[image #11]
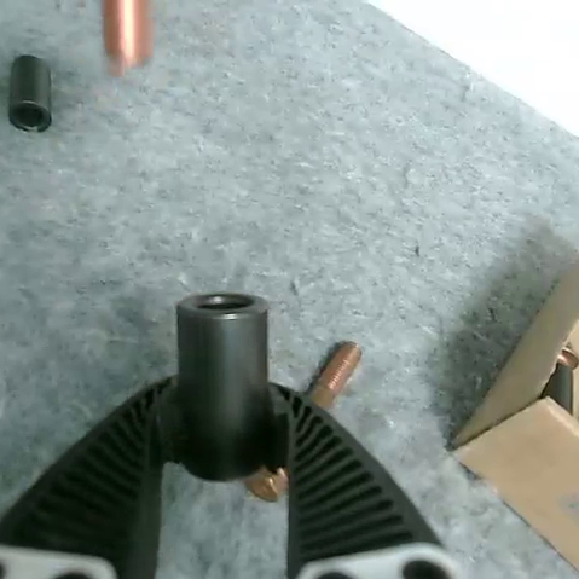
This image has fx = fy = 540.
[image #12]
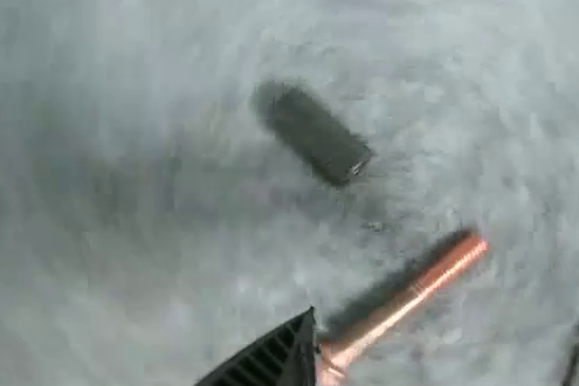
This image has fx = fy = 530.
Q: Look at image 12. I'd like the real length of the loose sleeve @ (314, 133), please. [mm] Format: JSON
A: {"estimate_mm": 47}
